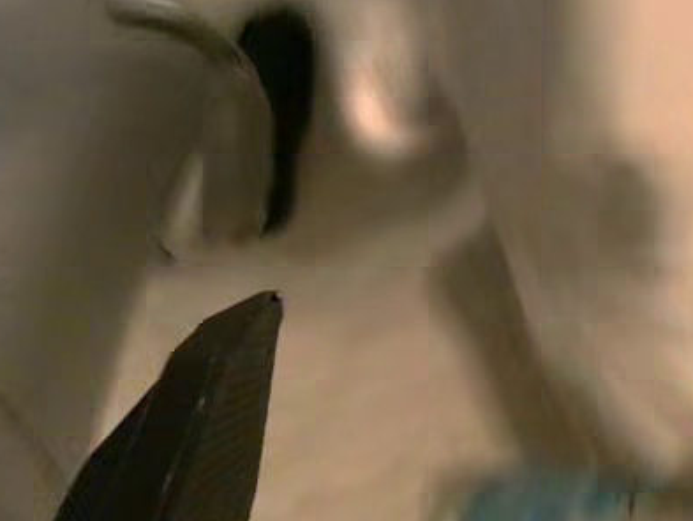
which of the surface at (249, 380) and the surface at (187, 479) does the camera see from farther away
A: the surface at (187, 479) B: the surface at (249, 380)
B
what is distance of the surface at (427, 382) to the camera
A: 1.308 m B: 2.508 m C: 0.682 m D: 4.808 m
C
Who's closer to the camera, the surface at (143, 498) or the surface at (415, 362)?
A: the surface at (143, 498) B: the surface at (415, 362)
A
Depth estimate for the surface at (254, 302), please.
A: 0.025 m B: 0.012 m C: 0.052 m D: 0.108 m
D
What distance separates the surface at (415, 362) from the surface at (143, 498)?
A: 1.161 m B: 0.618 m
B
